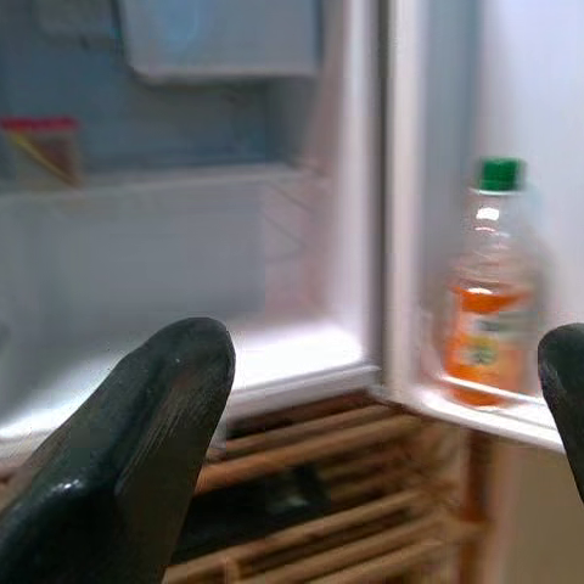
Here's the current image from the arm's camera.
Query: Suppose a camera move to centre the red lid is too large. Which side of centre will the red lid end up on, left or right?
Result: Right
Query: If you flipped this picture across its vertical axis, on which side of the bottle @ [493, 274] would the red lid be: left or right?
Result: Right
